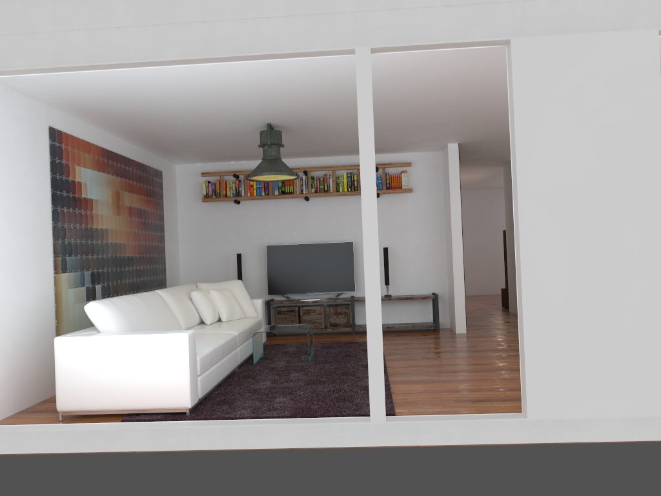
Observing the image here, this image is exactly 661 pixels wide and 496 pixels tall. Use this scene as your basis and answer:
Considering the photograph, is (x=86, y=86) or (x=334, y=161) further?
(x=334, y=161)

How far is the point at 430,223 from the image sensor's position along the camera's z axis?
8121 millimetres

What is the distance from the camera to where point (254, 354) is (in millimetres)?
5814

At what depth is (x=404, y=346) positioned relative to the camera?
263 inches

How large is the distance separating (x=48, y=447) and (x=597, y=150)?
11.8 feet

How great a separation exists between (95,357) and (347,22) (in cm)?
281

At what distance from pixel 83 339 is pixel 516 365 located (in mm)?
3763

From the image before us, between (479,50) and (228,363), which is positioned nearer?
(479,50)

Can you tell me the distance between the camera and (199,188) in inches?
328

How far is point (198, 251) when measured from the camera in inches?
327

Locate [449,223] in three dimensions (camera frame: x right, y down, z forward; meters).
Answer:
(1.61, -0.33, 7.72)

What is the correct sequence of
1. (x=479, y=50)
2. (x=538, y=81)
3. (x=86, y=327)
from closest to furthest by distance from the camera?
(x=538, y=81) < (x=479, y=50) < (x=86, y=327)

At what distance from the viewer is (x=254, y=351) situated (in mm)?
5856

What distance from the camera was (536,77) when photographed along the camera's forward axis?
315cm

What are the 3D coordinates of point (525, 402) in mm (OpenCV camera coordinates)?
(1078, 853, 3170)

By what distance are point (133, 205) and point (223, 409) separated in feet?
11.3

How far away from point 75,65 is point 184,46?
631 millimetres

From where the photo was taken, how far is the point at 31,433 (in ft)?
11.2

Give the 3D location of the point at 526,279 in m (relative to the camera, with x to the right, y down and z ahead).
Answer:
(1.08, 0.18, 3.14)

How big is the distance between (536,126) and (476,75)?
5.45 feet

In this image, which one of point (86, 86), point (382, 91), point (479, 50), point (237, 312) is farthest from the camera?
point (237, 312)

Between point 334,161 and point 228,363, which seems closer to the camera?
point 228,363

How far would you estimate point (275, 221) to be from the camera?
27.1 feet
